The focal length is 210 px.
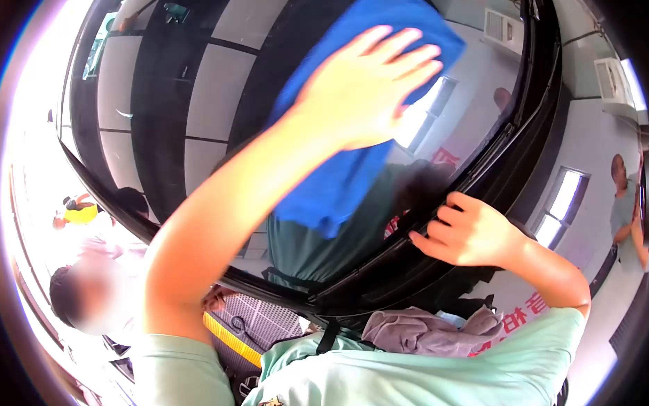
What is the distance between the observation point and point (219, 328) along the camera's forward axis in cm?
221.8

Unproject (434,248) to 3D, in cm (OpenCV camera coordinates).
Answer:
(14.0, 5.9, 24.3)

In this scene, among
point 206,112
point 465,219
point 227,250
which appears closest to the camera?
point 227,250

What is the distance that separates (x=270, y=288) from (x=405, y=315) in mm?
264

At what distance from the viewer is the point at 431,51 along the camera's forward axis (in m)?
0.18

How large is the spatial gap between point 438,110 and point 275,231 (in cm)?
158.4

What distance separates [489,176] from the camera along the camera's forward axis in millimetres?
294

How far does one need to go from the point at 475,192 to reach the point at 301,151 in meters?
0.31

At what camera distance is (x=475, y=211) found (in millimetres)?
212

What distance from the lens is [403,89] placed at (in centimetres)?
19.2

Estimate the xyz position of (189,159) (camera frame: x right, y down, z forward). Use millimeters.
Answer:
(-892, -279, 1189)

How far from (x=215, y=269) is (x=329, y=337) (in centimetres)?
40.6

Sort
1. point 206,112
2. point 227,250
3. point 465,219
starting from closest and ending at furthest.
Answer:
point 227,250 < point 465,219 < point 206,112

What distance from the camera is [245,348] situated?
2109mm

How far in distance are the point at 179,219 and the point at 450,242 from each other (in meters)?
0.30

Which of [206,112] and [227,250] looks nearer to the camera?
[227,250]

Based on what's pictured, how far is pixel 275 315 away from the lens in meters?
1.91

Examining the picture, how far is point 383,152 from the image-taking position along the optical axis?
0.796ft

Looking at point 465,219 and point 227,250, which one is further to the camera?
point 465,219

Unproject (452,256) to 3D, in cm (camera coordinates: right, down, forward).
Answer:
(15.5, 6.6, 22.0)

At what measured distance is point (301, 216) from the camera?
0.914 feet

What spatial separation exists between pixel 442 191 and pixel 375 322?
291mm
